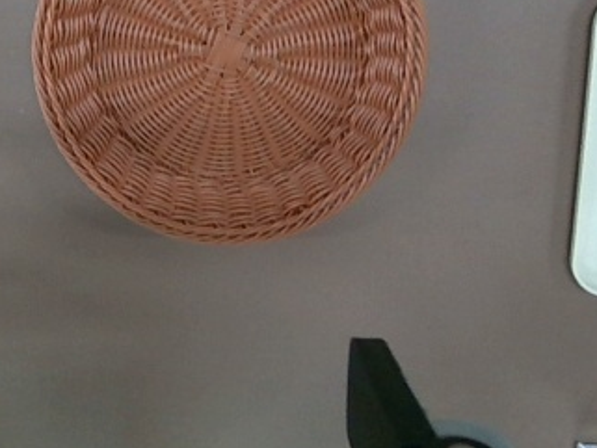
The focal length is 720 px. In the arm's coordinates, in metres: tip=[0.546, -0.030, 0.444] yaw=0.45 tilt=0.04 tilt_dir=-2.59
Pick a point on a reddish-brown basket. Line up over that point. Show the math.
Reddish-brown basket: at (231, 34)
Where the gripper would land: (198, 92)
Gap right in the image ≈ 0.027 m
Gap up in the image ≈ 0.047 m
Image right, in the arm's axes = (cos(yaw), sin(yaw)) = (cos(0.45), sin(0.45)) = (0.900, 0.435)
Image up, in the arm's axes = (-sin(yaw), cos(yaw)) = (-0.435, 0.900)
Move = gap right * image right + gap up * image up = 0.027 * (0.900, 0.435) + 0.047 * (-0.435, 0.900) = (0.004, 0.054) m
Target = tip + move = (0.546, -0.030) + (0.004, 0.054) = (0.550, 0.024) m
Distance to move = sqrt(0.004^2 + 0.054^2) = 0.054 m
Lined up already (within 0.02 m)? 0.054 >= 0.02, so no
